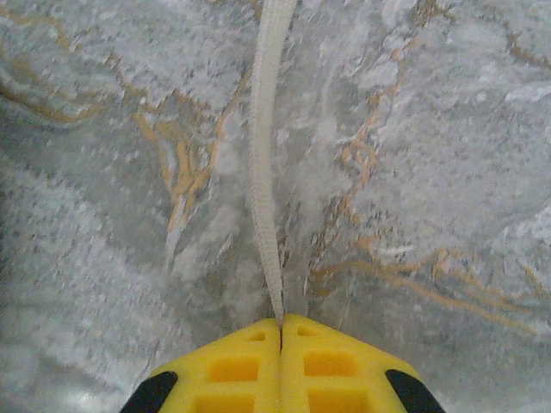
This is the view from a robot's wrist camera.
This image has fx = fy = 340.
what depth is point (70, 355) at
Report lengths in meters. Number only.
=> 0.101
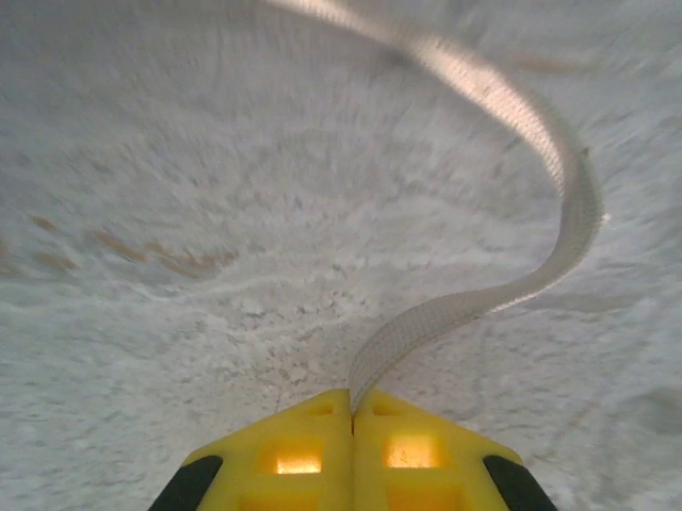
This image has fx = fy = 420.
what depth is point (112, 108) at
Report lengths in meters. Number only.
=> 0.092
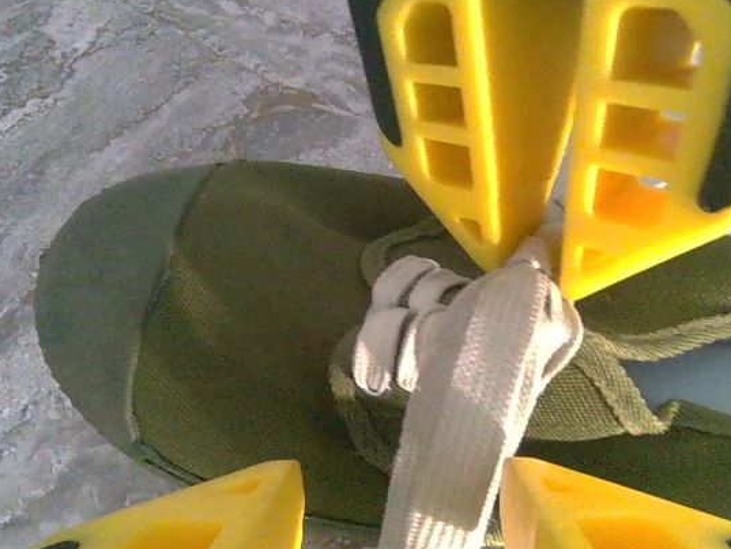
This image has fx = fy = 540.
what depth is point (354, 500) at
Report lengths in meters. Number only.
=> 0.116
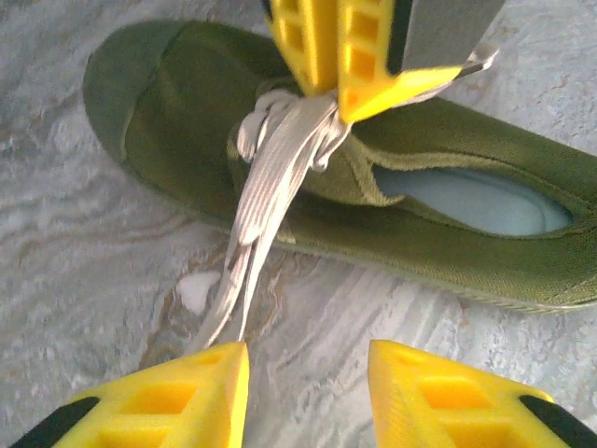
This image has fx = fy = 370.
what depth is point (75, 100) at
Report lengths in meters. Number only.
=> 0.215
